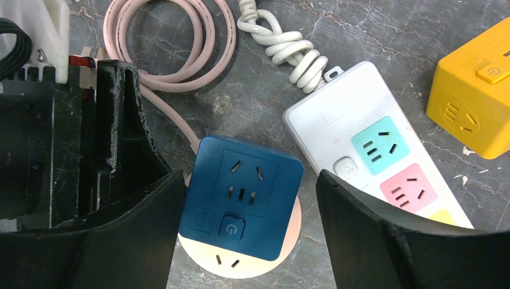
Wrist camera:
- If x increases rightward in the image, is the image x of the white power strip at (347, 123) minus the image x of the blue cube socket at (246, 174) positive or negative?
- Positive.
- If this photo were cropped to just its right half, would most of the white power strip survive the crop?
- Yes.
